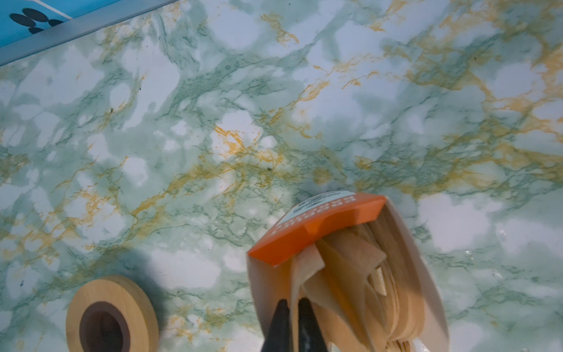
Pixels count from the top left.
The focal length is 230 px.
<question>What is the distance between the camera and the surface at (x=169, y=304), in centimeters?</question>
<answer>23.4</answer>
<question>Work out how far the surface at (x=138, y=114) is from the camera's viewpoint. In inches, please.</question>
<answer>9.7</answer>
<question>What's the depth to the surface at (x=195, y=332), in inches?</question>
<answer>8.9</answer>
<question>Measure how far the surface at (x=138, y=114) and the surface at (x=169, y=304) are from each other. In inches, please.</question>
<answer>7.3</answer>
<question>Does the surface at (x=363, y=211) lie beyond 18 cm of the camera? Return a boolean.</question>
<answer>false</answer>
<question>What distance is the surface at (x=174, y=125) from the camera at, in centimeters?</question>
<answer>23.3</answer>
